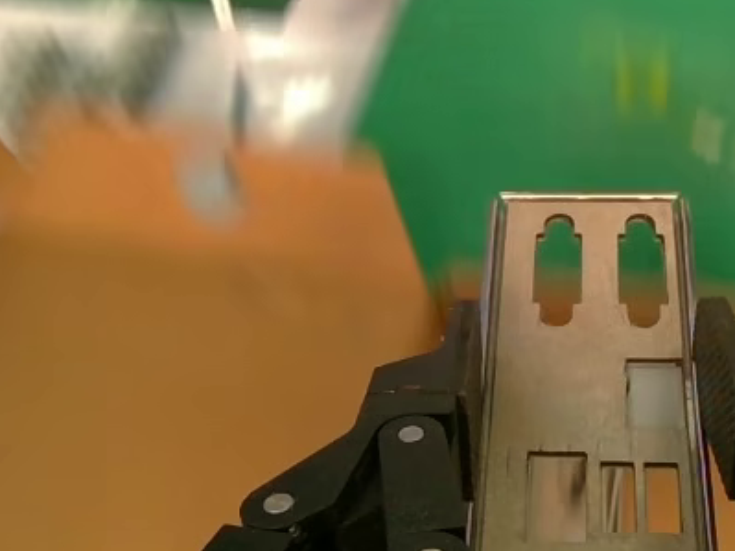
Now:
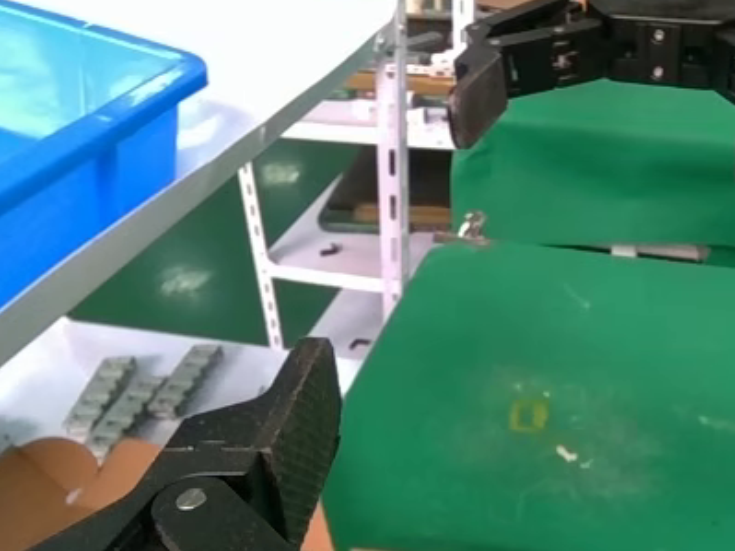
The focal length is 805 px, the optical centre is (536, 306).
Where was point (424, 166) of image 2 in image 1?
out of view
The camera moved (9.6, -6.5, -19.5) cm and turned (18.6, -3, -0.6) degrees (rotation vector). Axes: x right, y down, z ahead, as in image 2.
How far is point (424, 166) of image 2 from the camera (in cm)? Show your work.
Same point in image 1: out of view, so can't triangulate
Estimated depth ≈ 171.8 cm
